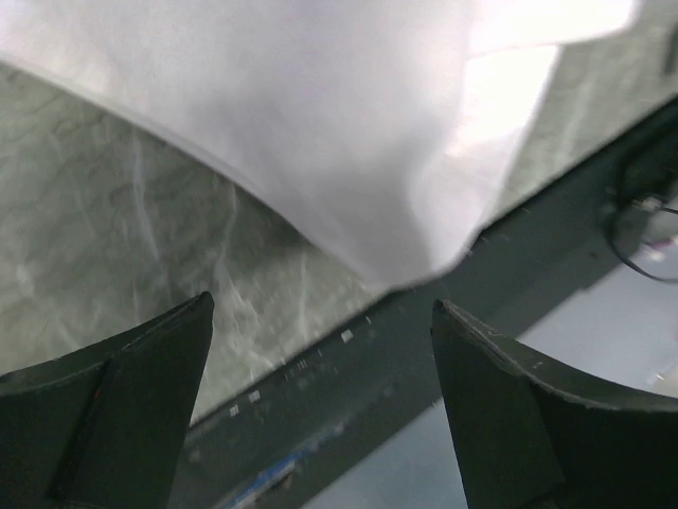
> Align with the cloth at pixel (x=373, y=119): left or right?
To line up with the cloth at pixel (x=373, y=119), the gripper must shift right.
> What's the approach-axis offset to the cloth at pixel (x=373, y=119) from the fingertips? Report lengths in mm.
For the fingertips to be even with the cloth at pixel (x=373, y=119), the arm must advance 55 mm.
